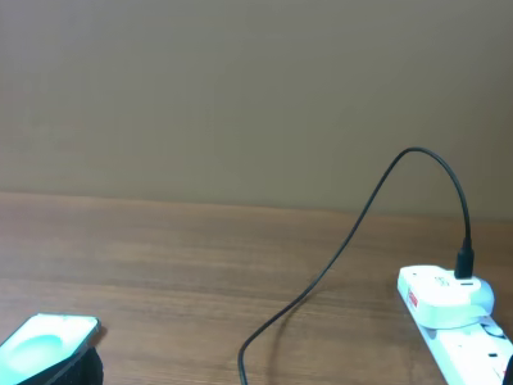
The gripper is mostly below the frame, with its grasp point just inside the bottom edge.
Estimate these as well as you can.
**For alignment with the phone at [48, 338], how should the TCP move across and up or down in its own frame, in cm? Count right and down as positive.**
-22.2, 16.9

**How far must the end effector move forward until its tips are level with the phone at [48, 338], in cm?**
20.9

